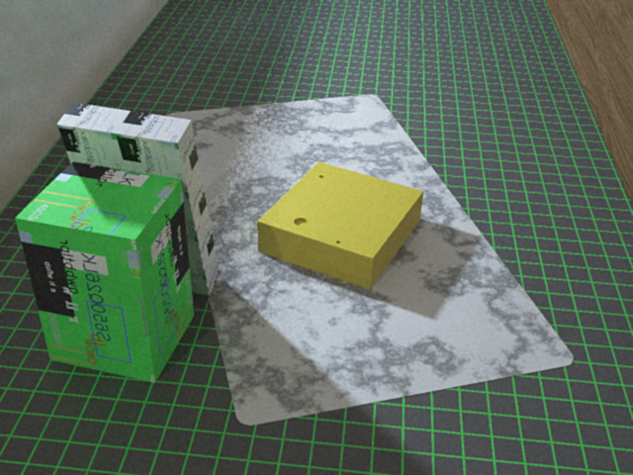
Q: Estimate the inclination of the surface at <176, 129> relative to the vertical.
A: 78 degrees
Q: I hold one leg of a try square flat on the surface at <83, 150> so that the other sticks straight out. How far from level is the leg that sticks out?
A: 12 degrees
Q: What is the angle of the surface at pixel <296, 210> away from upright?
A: 90 degrees
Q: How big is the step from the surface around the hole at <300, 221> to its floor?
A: 0.4 centimeters
